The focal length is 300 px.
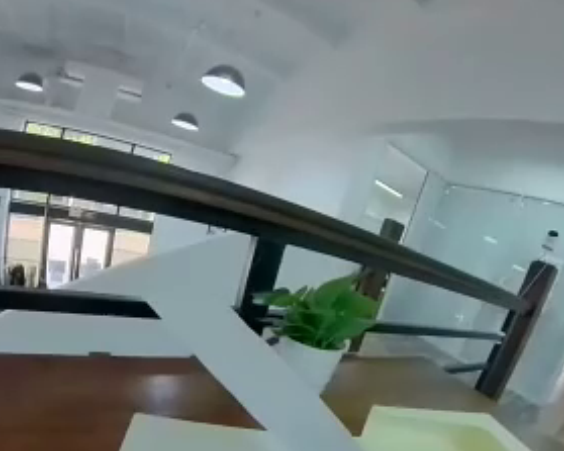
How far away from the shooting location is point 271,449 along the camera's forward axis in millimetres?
292

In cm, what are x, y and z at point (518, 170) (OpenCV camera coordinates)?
(277.3, -89.1, 316.5)

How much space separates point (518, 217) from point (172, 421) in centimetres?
408.6

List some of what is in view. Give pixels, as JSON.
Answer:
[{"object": "sheet", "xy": [213, 340]}]

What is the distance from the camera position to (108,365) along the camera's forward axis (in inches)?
16.31

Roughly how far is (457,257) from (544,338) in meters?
1.595

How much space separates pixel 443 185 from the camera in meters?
4.233

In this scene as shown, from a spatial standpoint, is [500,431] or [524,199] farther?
[524,199]

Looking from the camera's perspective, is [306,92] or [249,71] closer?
[306,92]

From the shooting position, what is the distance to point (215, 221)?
21.10 inches

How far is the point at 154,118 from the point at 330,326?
21.088 feet

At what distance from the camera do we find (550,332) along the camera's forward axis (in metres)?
2.307

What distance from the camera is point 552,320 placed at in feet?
7.677

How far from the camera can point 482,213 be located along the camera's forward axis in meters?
3.566

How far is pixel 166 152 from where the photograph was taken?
20.223 feet

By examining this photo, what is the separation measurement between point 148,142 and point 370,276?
519.0 cm

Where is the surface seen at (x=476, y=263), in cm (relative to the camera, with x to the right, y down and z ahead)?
(243.8, 35.9, 339.5)

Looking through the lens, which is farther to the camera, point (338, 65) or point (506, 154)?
point (338, 65)
